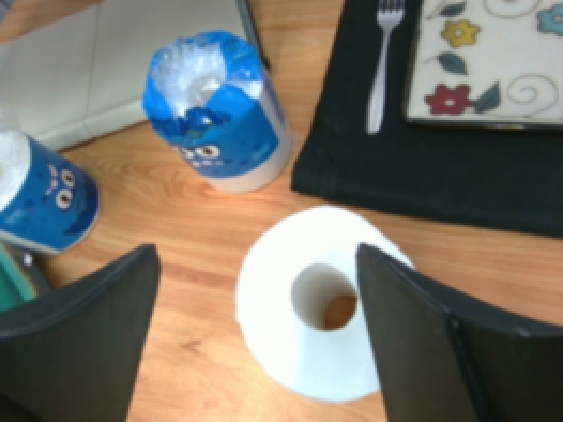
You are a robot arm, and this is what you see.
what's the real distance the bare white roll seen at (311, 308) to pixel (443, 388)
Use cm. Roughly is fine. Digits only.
18
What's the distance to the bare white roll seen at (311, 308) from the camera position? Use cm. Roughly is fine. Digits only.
25
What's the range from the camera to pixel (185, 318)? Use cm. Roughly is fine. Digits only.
36
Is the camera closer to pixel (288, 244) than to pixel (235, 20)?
Yep.
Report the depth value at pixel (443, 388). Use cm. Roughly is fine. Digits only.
8
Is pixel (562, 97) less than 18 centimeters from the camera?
Nope.
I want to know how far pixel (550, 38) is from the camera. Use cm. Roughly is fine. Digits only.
35
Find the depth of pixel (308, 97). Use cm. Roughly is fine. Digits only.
42
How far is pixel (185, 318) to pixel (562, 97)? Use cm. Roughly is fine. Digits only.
38
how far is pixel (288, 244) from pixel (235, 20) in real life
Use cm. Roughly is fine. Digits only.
34
